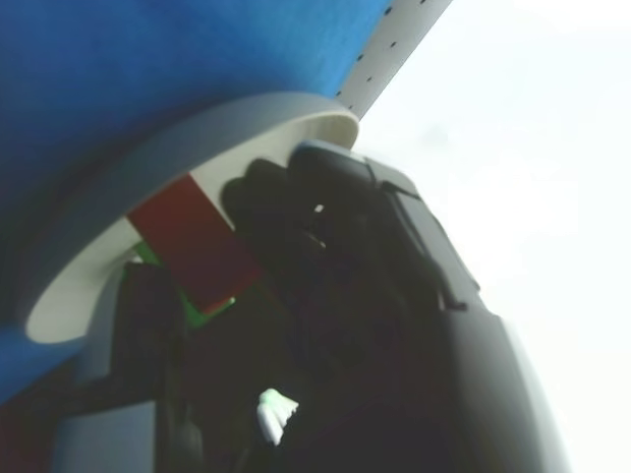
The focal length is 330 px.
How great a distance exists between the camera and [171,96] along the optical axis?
0.357 feet

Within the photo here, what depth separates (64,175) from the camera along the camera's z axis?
106 mm

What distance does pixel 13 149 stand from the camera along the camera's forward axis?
0.085 m

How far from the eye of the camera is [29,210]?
107mm

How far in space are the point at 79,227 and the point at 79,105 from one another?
3.7 centimetres

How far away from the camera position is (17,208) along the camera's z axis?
0.338 feet

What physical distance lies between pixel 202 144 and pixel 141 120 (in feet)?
0.062

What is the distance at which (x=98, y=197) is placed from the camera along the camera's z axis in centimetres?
10.8

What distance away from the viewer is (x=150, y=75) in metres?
0.096

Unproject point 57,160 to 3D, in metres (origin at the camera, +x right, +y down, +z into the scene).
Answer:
(-0.072, -0.021, 0.099)

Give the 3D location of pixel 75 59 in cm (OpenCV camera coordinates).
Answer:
(-5.2, -3.8, 7.7)

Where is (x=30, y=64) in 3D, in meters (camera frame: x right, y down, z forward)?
(-0.057, -0.034, 0.071)

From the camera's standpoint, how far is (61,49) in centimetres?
7.3

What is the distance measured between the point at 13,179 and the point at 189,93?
0.178ft

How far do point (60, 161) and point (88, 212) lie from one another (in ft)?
0.052

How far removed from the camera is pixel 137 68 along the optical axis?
0.091 metres
